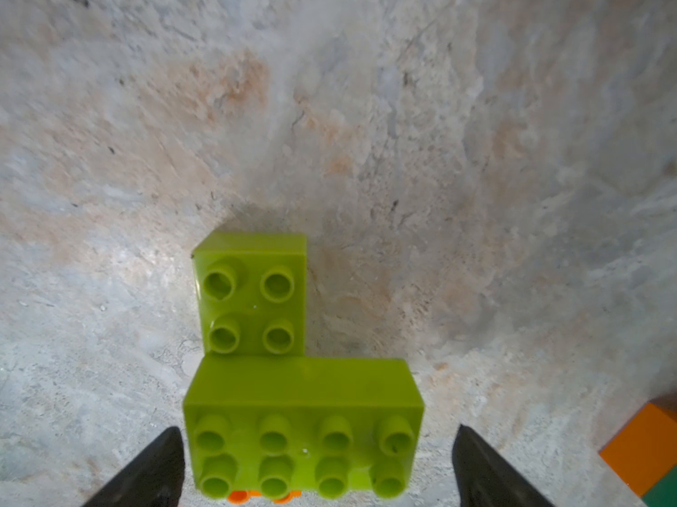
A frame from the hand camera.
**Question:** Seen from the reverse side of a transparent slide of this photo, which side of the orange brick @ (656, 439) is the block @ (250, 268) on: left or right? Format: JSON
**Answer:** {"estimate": "right"}

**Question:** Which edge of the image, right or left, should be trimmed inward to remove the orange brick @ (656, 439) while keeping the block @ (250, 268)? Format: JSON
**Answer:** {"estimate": "right"}

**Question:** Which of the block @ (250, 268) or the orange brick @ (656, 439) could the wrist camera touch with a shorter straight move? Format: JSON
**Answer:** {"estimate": "the block"}

